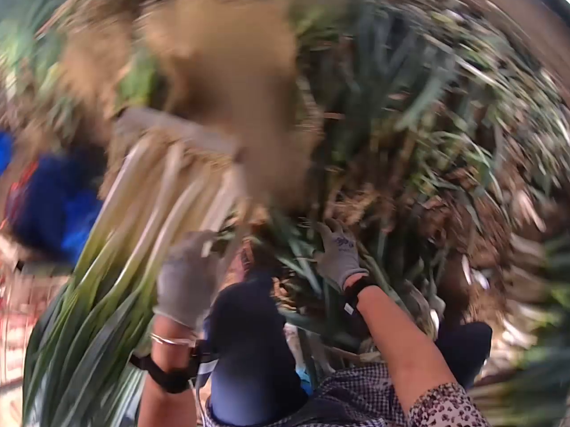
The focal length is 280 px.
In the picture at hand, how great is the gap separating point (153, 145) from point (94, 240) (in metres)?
0.241

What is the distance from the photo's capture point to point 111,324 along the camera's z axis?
39.1 cm

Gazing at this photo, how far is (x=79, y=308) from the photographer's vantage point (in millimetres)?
394

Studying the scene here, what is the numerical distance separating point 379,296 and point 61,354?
0.571 meters

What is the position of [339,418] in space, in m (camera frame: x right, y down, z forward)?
(0.099, 0.326, 0.343)

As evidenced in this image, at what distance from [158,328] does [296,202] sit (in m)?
0.481

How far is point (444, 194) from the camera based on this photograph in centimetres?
85.3

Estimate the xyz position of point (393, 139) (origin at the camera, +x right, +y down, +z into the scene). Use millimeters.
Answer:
(328, -219, 755)

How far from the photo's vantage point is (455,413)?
17.7cm

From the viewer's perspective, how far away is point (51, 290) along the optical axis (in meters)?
0.572

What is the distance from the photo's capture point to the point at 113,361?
37.1cm

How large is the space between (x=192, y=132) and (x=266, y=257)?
39.5cm

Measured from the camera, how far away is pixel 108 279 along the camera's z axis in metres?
0.480

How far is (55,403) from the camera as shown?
0.914 ft

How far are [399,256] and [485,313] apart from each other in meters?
0.534

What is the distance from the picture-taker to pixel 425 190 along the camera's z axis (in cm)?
80.1

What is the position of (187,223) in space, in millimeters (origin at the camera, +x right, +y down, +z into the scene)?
(-196, 20, 529)
